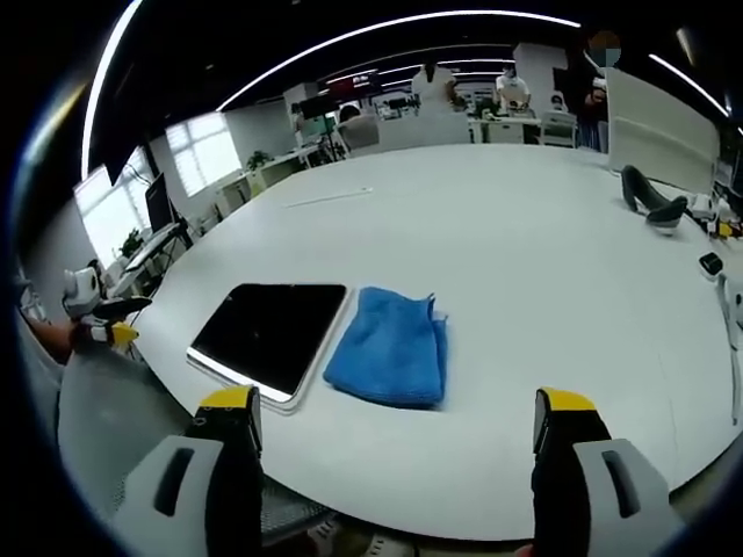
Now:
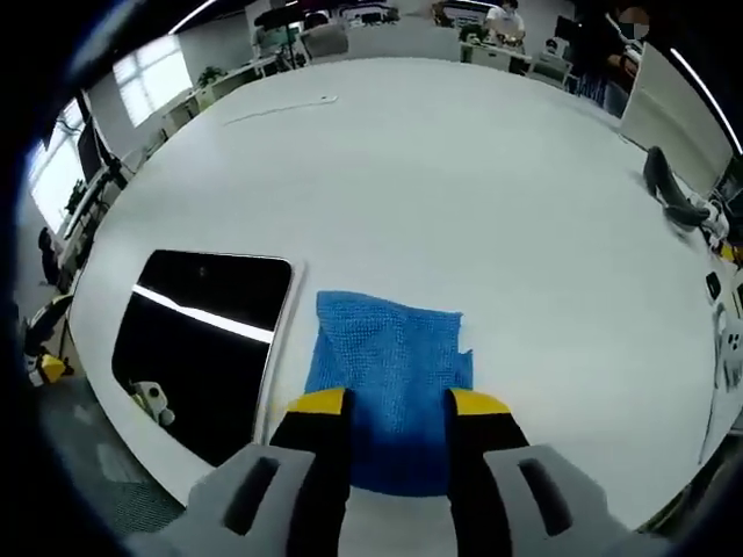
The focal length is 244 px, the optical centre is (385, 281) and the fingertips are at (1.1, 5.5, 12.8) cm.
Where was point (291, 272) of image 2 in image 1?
[345, 290]
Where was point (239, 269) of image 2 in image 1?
[309, 291]
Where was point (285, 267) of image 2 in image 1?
[341, 288]
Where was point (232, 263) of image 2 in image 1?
[302, 289]
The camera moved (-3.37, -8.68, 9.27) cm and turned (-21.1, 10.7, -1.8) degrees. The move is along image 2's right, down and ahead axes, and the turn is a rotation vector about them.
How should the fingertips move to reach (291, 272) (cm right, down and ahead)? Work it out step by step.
Same point in image 1: (345, 290)
Lens distortion: small
Without the rotation = (345, 290) rotated by (21.1, -10.7, 1.8) degrees = (293, 193)
Disparity in y = 193 − 272 = -79 px
Pixels from centre = 193 − 281 = -88 px
Depth = (focal length × move down − pixels from centre × move ahead) / disparity = (244 × (-8.68) − (-88) × 9.27) / (-79) = (-2117.92 − (-815.76)) / (-79) = -1302.16 / (-79) = 16.5 cm
Right of the camera ≈ -6.7 cm
Down from the camera ≈ -0.7 cm
Offset = (right, down, depth) − fingertips = (-6.7, -0.7, 16.5) − (1.1, 5.5, 12.8) = (-7.8, -6.2, 3.7) cm
Would closing now pinch that exact spot? no
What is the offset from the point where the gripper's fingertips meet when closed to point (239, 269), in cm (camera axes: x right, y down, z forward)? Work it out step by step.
Same point in image 1: (309, 291)
Lens distortion: large, but it mostly cancels out here
Without the rotation = (309, 291) rotated by (21.1, -10.7, 1.8) degrees = (249, 191)
Disparity in y = 191 − 269 = -78 px
Pixels from centre = 191 − 281 = -90 px
Depth = (focal length × move down − pixels from centre × move ahead) / disparity = (244 × (-8.68) − (-90) × 9.27) / (-78) = (-2117.92 − (-834.3)) / (-78) = -1283.62 / (-78) = 16.5 cm
Right of the camera ≈ -11.3 cm
Down from the camera ≈ -0.9 cm
Offset = (right, down, depth) − fingertips = (-11.3, -0.9, 16.5) − (1.1, 5.5, 12.8) = (-12.4, -6.4, 3.7) cm
Would closing now pinch that exact spot? no
